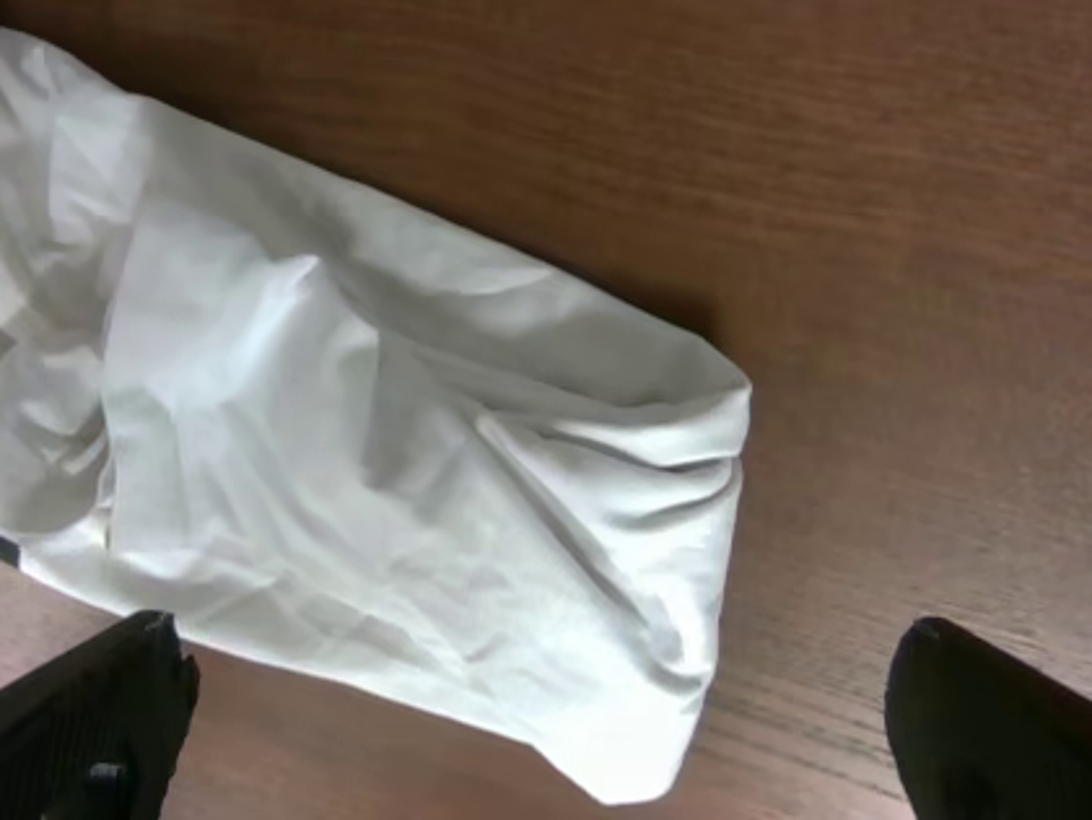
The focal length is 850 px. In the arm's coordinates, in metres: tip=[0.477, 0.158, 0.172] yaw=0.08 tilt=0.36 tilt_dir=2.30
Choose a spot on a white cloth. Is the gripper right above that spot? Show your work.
White cloth: pixel (341, 439)
Where the gripper would land: (660, 388)
Error right in the picture ≈ -0.093 m
Error up in the picture ≈ -0.015 m
Picture right, in the arm's axes = (cos(yaw), sin(yaw)) = (cos(0.08), sin(0.08)) = (0.997, 0.080)
Picture up, in the arm's axes = (-sin(yaw), cos(yaw)) = (-0.080, 0.997)
Move = error right * picture right + error up * picture up = -0.093 * (0.997, 0.080) + (-0.015) * (-0.080, 0.997) = (-0.092, -0.022) m
Target = tip + move = (0.477, 0.158) + (-0.092, -0.022) = (0.385, 0.136) m
Distance to move = sqrt((-0.092)^2 + (-0.022)^2) = 0.095 m
Lined up (within 0.02 m)? 0.095 >= 0.02, so no
